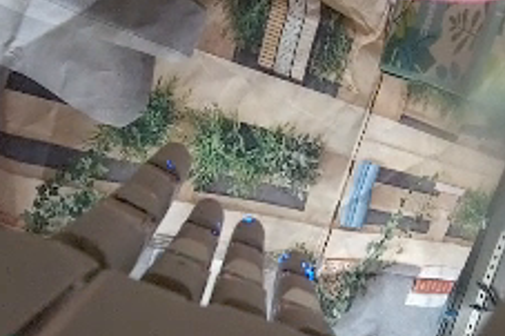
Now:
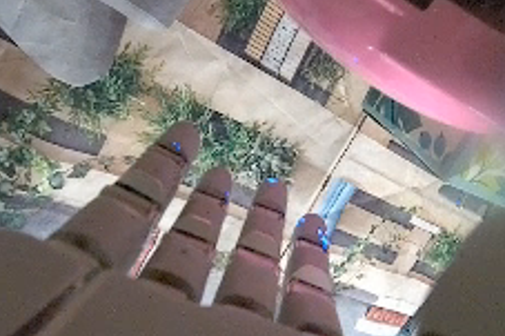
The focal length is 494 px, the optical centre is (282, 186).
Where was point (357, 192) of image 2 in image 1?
[380, 170]
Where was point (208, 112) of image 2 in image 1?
[236, 125]
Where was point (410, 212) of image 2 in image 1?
[433, 179]
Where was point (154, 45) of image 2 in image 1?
[181, 75]
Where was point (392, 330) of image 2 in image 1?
[441, 299]
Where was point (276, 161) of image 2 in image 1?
[304, 157]
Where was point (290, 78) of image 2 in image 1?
[301, 79]
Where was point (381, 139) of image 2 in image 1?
[393, 114]
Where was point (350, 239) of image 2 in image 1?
[384, 216]
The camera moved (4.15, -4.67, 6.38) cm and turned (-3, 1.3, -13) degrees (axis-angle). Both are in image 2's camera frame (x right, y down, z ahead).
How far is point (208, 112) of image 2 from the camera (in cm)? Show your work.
Match in image 1: (236, 125)
Lens distortion: small, but non-square pixels can throw off triangulation
Depth by eye ≈ 67.8 cm
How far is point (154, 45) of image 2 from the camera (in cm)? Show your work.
Match in image 1: (181, 75)
Lens distortion: small, but non-square pixels can throw off triangulation
Depth by eye ≈ 60.2 cm
